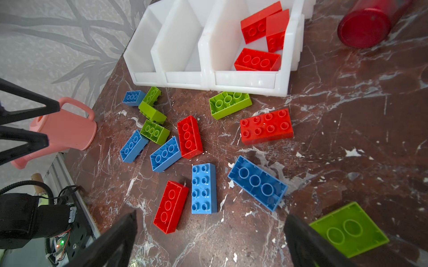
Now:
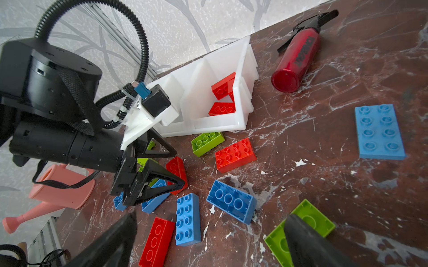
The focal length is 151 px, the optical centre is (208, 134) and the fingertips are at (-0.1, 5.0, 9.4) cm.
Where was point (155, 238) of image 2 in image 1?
[168, 201]
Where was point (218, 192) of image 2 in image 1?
[242, 170]
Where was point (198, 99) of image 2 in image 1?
[222, 41]
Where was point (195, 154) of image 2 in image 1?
[213, 116]
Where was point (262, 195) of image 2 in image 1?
[293, 180]
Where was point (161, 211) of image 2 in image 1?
[173, 173]
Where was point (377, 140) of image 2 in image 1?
out of view
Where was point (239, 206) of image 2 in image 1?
[268, 192]
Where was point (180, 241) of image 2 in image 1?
[196, 211]
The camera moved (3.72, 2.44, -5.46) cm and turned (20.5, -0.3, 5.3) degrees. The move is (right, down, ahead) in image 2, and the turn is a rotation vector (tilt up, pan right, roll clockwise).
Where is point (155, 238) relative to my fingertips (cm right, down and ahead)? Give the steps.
In image 1: (168, 201)
Lens distortion: small
With the camera's turn undone = (168, 201) rotated by (-20.5, 0.3, -5.3) degrees = (169, 287)
Shift in y = 287 - 238 = 49 px
Pixels from centre = 287 - 134 = 153 px
Depth = (focal length * move down - pixels from centre * move ahead) / shift = (151 * 2.44 - 153 * (-5.46)) / 49 = (368.44 - (-835.38)) / 49 = 1203.82 / 49 = 24.6 cm
Right of the camera ≈ -8.6 cm
Down from the camera ≈ 15.9 cm
Offset = (right, down, depth) - fingertips = (-8.6, 15.9, 24.6) - (-0.1, 5.0, 9.4) = (-8.5, 10.9, 15.2) cm
If I closed now, would that point be between the fingertips? no
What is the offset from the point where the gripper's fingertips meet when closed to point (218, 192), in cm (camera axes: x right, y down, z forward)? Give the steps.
In image 1: (242, 170)
Lens distortion: small
With the camera's turn undone = (242, 170) rotated by (-20.5, 0.3, -5.3) degrees = (255, 231)
Shift in y = 231 - 192 = 39 px
Pixels from centre = 231 - 134 = 97 px
Depth = (focal length * move down - pixels from centre * move ahead) / shift = (151 * 2.44 - 97 * (-5.46)) / 39 = (368.44 - (-529.62)) / 39 = 898.06 / 39 = 23.0 cm
Right of the camera ≈ 1.6 cm
Down from the camera ≈ 8.3 cm
Offset = (right, down, depth) - fingertips = (1.6, 8.3, 23.0) - (-0.1, 5.0, 9.4) = (1.7, 3.3, 13.6) cm
If I closed now, would that point be between the fingertips? no
